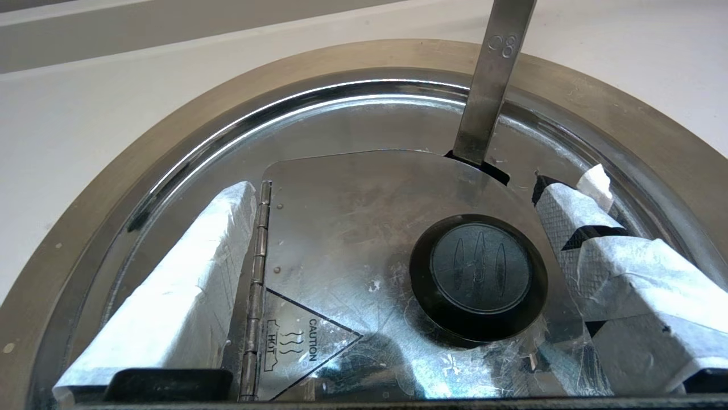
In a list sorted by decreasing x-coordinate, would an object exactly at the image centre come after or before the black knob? After.
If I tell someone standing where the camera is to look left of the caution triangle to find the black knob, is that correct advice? No.
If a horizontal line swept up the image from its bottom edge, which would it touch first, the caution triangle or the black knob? The caution triangle.
